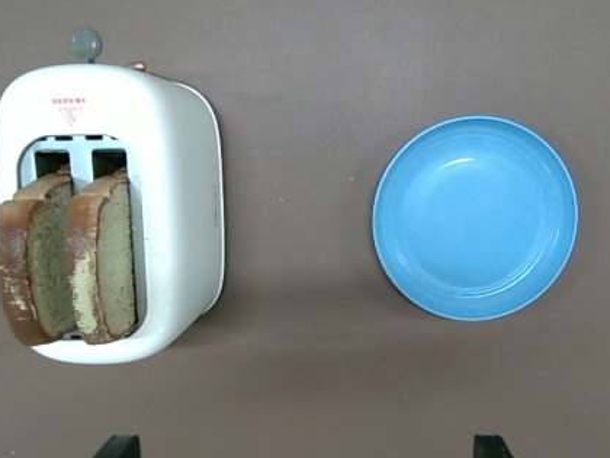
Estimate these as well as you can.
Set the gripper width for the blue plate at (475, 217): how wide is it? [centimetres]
19.8 cm
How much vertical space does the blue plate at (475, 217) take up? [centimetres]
1.9 cm
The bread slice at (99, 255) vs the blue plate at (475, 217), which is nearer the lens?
the bread slice
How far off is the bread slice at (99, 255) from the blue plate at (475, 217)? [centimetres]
35.5 cm
